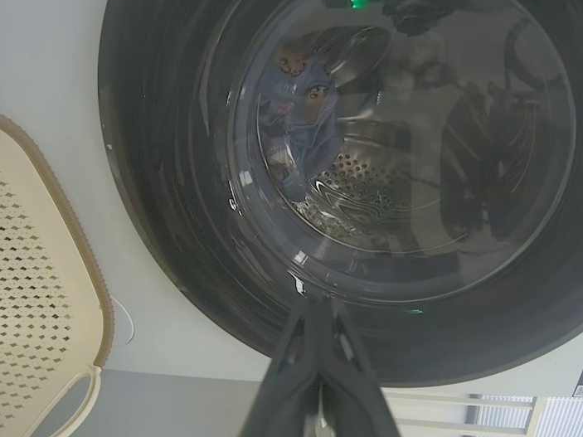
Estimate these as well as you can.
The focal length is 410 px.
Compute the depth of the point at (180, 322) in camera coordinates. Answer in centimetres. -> The z-distance from the camera to the point at (180, 322) is 50.3 cm.
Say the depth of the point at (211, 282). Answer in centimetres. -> The distance between the camera and the point at (211, 282) comes out to 40.4 cm.
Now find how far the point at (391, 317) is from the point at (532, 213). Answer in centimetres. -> The vector from the point at (532, 213) to the point at (391, 317) has a length of 16.7 cm.
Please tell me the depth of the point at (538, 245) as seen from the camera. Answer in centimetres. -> The point at (538, 245) is at a depth of 33.5 cm.
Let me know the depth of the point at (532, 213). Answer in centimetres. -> The point at (532, 213) sits 33.7 cm from the camera.
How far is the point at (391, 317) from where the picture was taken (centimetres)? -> From where the picture was taken, the point at (391, 317) is about 40.5 cm away.
